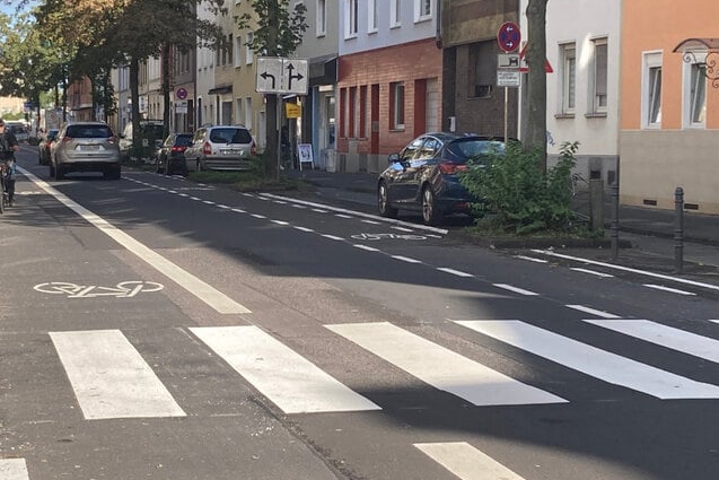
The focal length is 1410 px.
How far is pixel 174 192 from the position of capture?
108ft

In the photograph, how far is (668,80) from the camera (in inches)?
1118

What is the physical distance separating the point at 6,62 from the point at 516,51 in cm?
2593

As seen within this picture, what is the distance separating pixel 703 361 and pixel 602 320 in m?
1.99

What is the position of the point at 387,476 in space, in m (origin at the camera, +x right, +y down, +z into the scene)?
(0.12, 0.99, 5.96)

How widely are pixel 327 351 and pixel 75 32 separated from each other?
41857mm

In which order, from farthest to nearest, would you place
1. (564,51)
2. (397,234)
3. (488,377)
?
(564,51) → (397,234) → (488,377)

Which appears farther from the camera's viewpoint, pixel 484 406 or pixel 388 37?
pixel 388 37

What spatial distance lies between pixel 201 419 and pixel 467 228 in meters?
12.9

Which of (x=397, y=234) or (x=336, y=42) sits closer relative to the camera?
(x=397, y=234)

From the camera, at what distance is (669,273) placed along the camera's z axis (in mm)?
15206

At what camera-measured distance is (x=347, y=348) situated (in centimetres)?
941

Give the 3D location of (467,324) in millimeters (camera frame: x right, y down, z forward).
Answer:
(813, 635, 10662)

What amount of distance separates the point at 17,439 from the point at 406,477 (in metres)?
1.89

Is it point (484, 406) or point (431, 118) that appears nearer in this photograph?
point (484, 406)

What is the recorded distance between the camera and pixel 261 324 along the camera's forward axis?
1051 cm

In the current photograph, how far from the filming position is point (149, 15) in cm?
5090

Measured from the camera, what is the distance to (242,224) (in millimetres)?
21857

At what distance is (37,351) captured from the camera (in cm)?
916

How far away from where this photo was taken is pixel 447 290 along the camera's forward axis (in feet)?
42.8

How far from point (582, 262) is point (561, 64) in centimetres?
1798

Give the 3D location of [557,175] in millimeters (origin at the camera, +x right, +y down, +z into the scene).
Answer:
(2629, -858, 18899)

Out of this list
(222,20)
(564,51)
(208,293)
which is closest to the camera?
(208,293)
